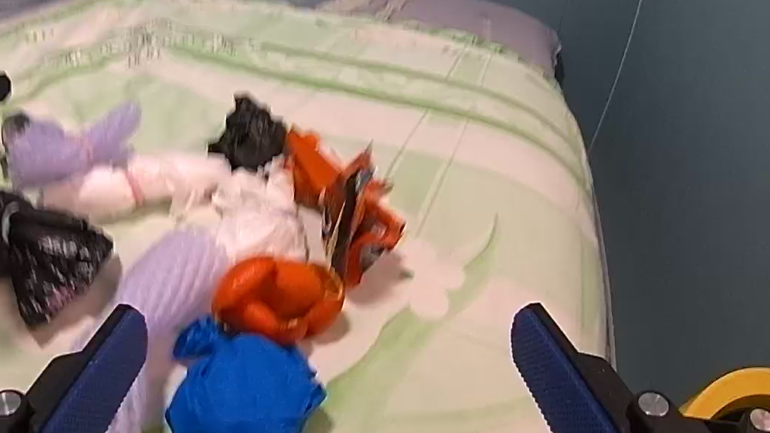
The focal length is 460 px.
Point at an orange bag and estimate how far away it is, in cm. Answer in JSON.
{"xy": [281, 294], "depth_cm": 21.8}
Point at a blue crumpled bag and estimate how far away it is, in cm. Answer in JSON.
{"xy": [242, 407], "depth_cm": 15.8}
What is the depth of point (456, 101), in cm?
49.4
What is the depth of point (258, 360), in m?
0.181
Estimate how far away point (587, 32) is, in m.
1.402
